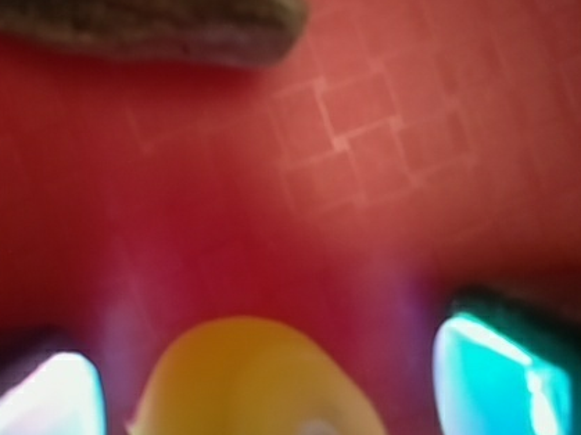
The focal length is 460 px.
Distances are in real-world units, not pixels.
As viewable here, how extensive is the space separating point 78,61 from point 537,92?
0.239ft

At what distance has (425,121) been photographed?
7.2cm

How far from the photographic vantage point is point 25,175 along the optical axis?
68 millimetres

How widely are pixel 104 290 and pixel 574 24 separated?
0.087 m

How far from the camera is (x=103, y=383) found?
7.3 centimetres

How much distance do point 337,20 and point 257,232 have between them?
0.116 ft

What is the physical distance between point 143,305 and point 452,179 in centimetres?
5.3

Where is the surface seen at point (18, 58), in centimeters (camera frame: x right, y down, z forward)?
(-4.2, -2.4, 6.6)

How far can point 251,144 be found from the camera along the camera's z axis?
2.77 inches

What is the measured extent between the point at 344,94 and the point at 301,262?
27mm

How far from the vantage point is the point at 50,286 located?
7.0cm

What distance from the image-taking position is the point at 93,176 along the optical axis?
69 millimetres

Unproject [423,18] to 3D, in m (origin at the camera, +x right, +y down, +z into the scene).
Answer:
(0.021, -0.031, 0.070)

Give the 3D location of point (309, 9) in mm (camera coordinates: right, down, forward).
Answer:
(3, -32, 69)

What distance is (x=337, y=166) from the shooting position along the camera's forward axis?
0.235 feet

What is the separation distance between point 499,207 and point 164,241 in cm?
5.4

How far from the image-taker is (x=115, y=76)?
68mm

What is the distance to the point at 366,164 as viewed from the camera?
72 mm
